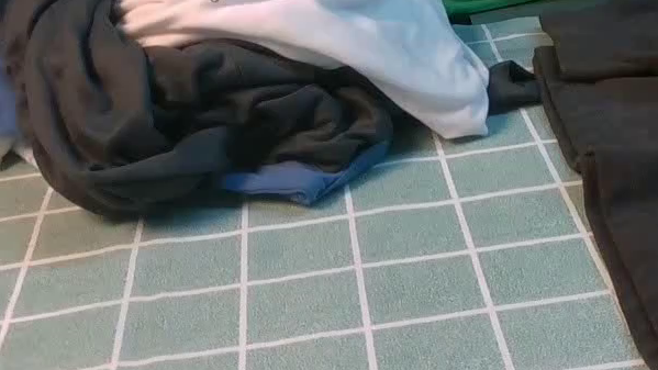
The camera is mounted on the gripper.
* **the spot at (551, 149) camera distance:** 466 mm
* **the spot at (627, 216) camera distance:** 405 mm
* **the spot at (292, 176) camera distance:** 451 mm
